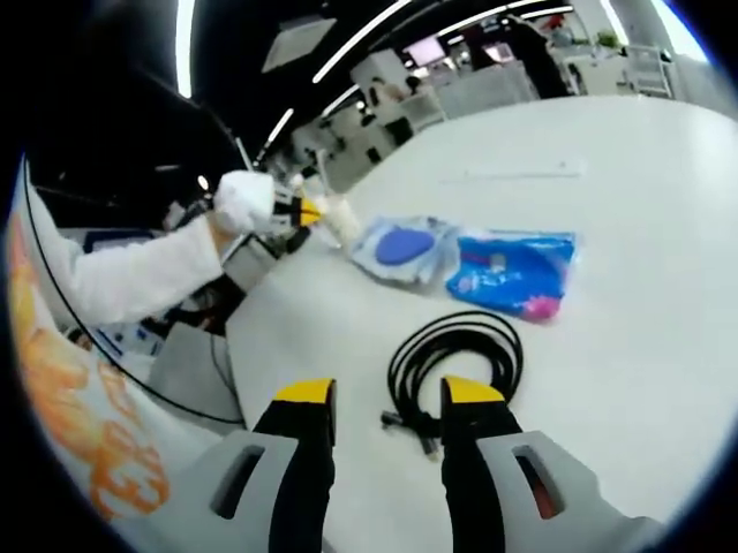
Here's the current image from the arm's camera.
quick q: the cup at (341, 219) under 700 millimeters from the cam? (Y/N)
Y

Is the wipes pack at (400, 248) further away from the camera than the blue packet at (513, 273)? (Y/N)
Y

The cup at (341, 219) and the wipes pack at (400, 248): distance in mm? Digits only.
132

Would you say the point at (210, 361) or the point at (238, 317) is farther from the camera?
point at (238, 317)

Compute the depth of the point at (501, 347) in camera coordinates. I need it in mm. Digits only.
175

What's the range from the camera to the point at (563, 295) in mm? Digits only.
160

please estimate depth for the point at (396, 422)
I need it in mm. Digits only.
171

